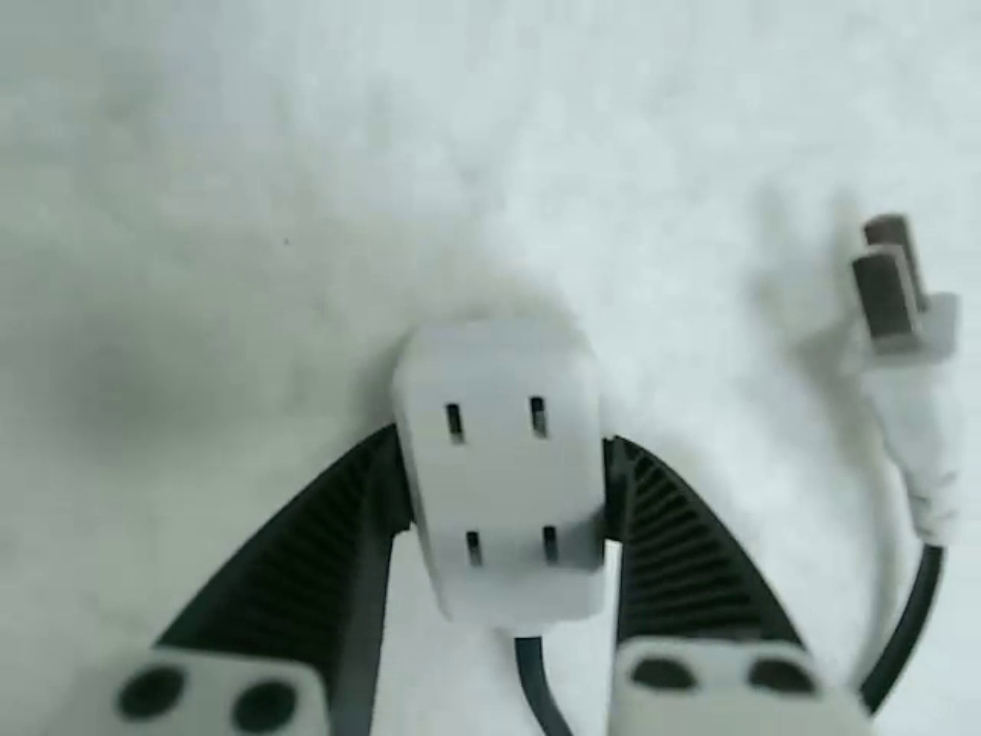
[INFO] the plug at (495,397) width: 31 mm
